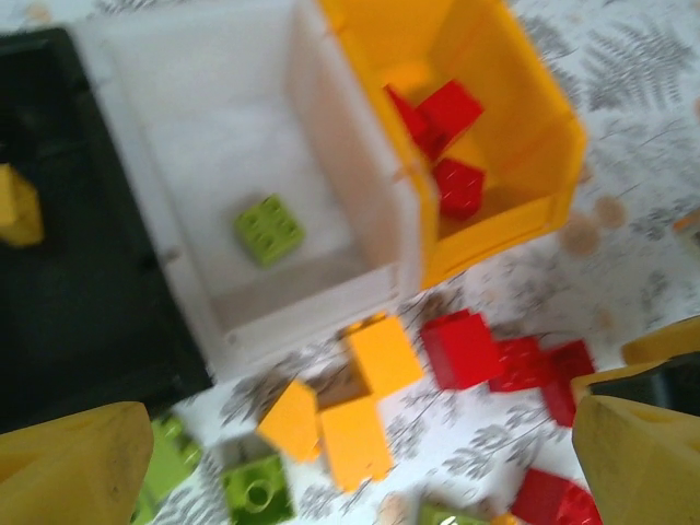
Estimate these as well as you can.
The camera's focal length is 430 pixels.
(1) In this wrist camera shot, should the orange bin at pixel <525, 120> be moved to the right or to the left to line up with the gripper?
(1) left (2) right
Solution: (1) left
(2) Looking at this image, if the gripper moves 0.081 meters forward, will the fingertips travel beyond the black bin at pixel <77, 328>?
(1) No (2) Yes
Solution: (1) No
(3) If the gripper wants to line up with the black bin at pixel <77, 328>, which way should it move laterally?
(1) left (2) right
Solution: (1) left
(4) To be placed on the orange bin at pixel <525, 120>, does the black bin at pixel <77, 328> have to go down or up in the frame?
(1) up (2) down
Solution: (1) up
(5) Would a 0.5 meters advance along the gripper axis move the fingertips beyond the level of the orange bin at pixel <525, 120>?
(1) Yes (2) No
Solution: (1) Yes
